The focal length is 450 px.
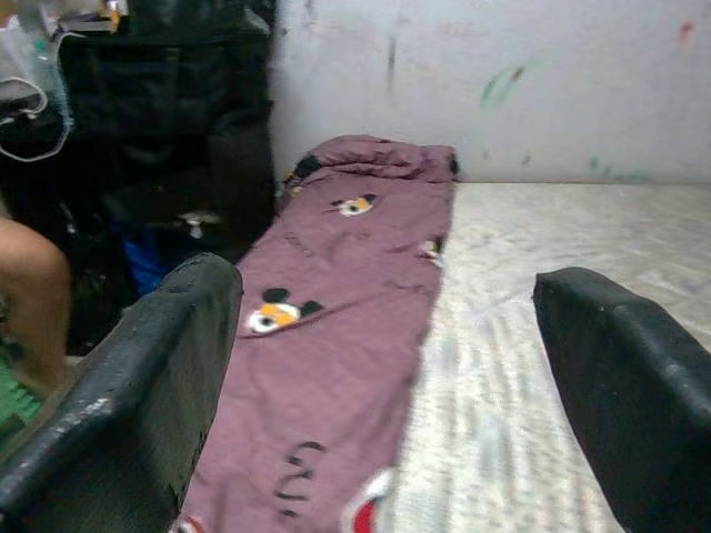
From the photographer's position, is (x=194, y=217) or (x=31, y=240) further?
(x=194, y=217)

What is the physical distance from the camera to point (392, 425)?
0.540m

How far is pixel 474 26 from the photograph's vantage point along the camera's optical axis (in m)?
1.159

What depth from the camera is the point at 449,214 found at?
1076 millimetres

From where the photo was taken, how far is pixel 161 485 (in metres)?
0.066

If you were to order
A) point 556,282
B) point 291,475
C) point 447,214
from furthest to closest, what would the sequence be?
point 447,214
point 291,475
point 556,282

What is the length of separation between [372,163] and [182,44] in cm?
56.4

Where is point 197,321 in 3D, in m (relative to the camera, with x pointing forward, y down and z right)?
(0.074, 0.010, -0.026)

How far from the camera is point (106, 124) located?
3.400 ft

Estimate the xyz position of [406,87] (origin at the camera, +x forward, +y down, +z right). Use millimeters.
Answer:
(1263, -486, 146)

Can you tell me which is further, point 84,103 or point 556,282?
point 84,103

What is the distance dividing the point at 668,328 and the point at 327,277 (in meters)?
0.803

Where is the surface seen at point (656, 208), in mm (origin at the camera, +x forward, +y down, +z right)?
(1068, -125, 719)

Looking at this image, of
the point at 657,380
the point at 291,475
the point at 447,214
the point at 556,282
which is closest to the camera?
the point at 657,380

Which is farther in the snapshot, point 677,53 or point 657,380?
point 677,53

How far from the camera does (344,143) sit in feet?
4.328

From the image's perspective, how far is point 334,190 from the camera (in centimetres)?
121.8

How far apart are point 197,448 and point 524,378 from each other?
2.013ft

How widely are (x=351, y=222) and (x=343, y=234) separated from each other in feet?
0.197

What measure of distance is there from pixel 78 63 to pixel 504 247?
1.005m

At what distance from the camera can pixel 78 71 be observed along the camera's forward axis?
99.3 centimetres

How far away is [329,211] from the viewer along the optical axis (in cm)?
111.4

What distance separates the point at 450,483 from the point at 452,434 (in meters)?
0.067
